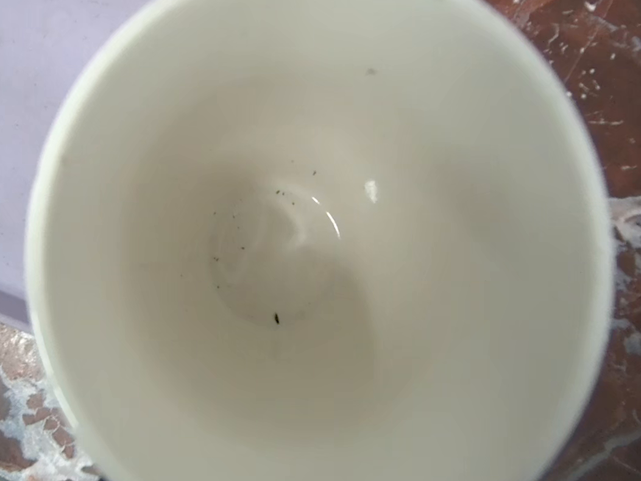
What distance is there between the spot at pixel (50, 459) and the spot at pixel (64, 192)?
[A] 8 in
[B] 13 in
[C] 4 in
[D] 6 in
D
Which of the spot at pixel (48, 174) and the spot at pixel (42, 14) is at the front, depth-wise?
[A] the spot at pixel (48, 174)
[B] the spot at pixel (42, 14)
A
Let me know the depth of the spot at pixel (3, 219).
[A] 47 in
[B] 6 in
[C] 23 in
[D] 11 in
B
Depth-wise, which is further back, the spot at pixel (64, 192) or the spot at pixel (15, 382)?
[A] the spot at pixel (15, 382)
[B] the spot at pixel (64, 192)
A
